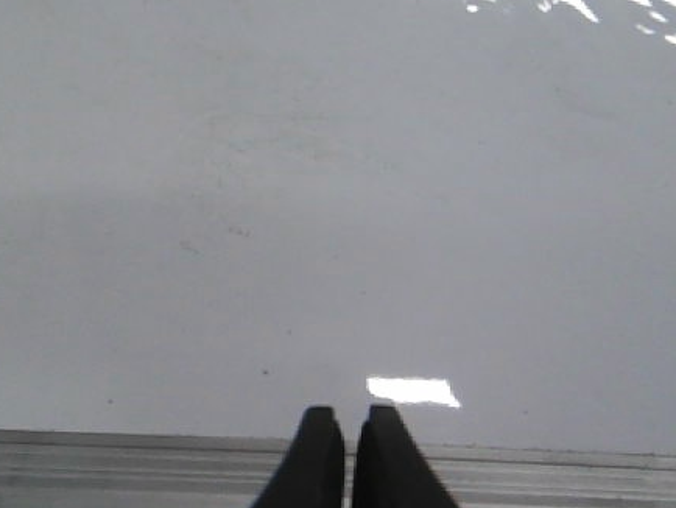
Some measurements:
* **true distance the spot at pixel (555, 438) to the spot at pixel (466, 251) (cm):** 4.6
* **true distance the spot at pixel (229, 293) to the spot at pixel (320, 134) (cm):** 4.2
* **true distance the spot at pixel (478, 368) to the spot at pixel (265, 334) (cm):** 4.9
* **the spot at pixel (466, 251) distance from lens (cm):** 17.7
